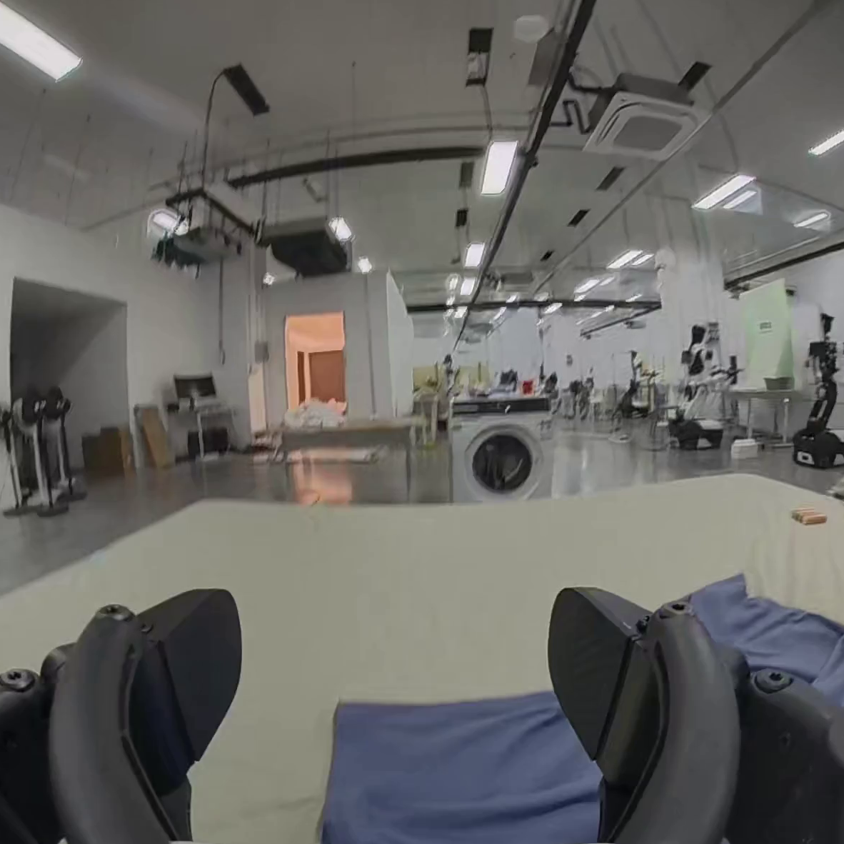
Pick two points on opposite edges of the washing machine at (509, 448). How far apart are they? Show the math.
Actual size: about 60.8 cm
Opposite edges: (451, 449), (553, 448)
Apparent size = sqrt((553 - 451)^2 + (449 - 448)^2) = 102 px
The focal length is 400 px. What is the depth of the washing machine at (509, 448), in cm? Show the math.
Distance from the camera = focal length * actual size / apparent size = 400 * 60.8 / 102 = 238.4 cm
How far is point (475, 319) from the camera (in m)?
8.63
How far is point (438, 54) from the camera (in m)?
4.04
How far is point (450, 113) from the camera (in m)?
5.38
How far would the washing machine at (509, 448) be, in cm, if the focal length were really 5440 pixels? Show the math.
Distance from the camera = focal length * actual size / apparent size = 5440 * 60.8 / 102 = 3242.7 cm
